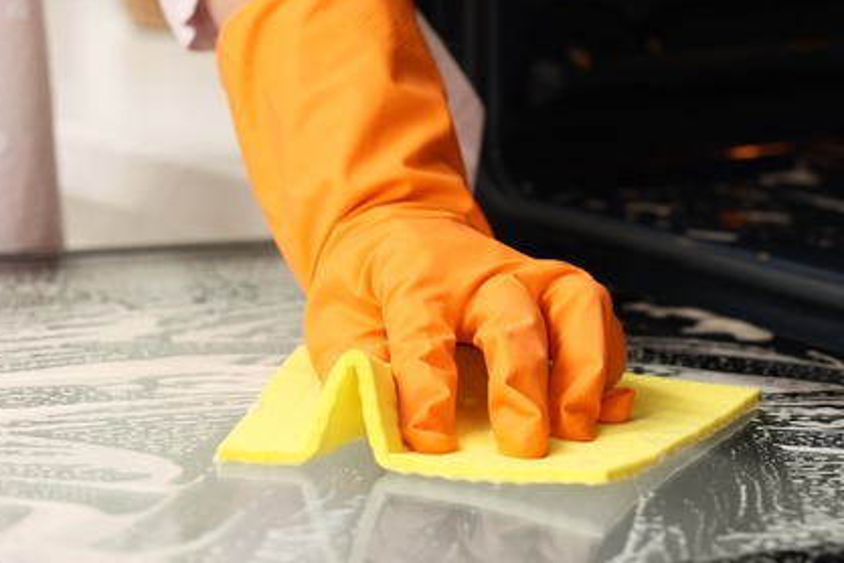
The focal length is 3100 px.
Q: What's the depth of the yellow sponge in this frame? (in inches) A rough figure will do.
A: Estimated at 42 in.
Q: Please estimate how far the yellow sponge located at (476, 456) lies from the orange rubber glove located at (403, 217). (in inches) A rough figure will do.
A: Roughly 7 in.
Q: Report the longest visible dimension of the yellow sponge. (in inches) A rough figure will do.
A: Estimated 7 in.
